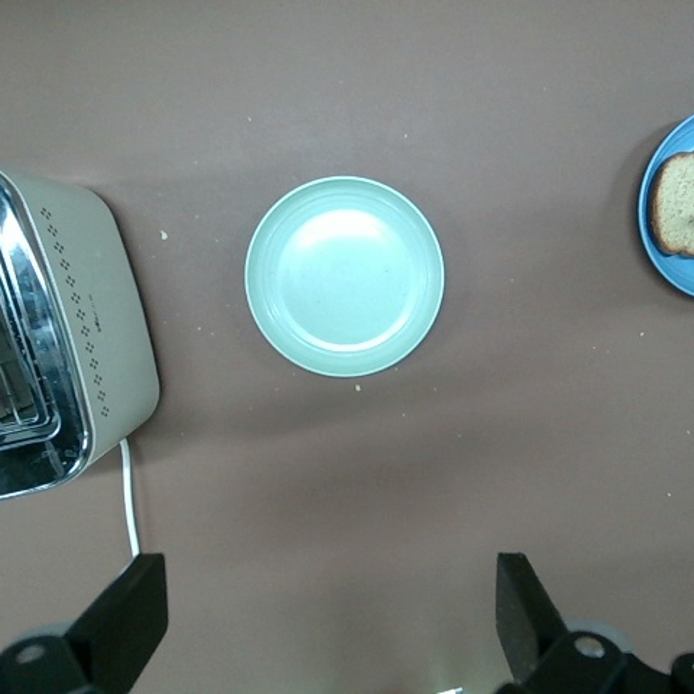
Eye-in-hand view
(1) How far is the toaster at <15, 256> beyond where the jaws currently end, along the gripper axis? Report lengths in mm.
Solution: For the fingertips to be even with the toaster at <15, 256>, the arm must advance 237 mm.
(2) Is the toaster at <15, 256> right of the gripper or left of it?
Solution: The side of the gripper that the toaster at <15, 256> is on is the left.
